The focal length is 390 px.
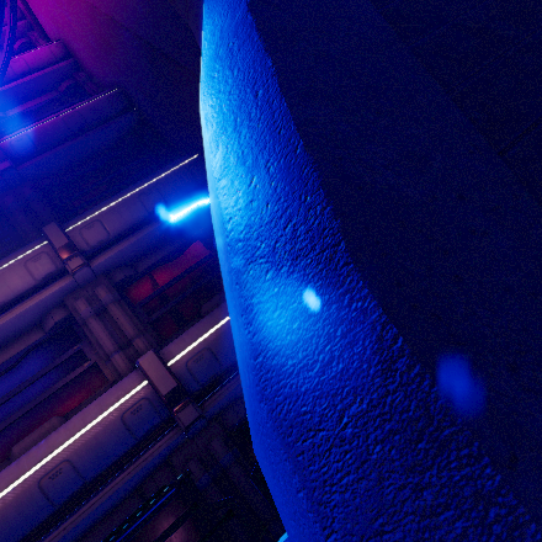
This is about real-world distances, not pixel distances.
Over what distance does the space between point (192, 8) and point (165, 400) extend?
660cm

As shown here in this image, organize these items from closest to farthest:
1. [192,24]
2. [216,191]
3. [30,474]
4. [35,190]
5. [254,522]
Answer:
1. [216,191]
2. [192,24]
3. [30,474]
4. [254,522]
5. [35,190]

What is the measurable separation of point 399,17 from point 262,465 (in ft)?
8.16

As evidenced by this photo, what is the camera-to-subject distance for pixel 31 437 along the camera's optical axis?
792 cm

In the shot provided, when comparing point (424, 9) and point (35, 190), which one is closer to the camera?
point (424, 9)

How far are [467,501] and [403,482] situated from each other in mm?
115

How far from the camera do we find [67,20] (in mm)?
13080

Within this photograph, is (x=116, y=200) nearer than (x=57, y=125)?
Yes

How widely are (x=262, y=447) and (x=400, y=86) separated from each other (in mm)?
1350

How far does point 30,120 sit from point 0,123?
1.08m

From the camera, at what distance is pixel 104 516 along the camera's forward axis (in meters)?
7.50

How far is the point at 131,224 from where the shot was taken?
406 inches

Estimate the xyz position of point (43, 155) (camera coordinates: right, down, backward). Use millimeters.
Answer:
(-7242, -3671, -11593)

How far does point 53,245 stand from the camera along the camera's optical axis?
9.33m

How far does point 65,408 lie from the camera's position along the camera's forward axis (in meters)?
8.64

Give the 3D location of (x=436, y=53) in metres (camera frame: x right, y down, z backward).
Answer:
(0.85, -1.14, -2.11)

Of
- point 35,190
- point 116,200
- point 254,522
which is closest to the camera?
point 254,522

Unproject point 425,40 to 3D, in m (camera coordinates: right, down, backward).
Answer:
(0.83, -1.26, -2.19)

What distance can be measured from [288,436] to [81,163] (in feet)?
45.6

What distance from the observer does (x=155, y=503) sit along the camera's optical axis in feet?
8.17

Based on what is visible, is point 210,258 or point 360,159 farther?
point 210,258

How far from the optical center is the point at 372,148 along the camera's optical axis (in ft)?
3.96

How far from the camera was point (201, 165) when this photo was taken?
11.3 meters
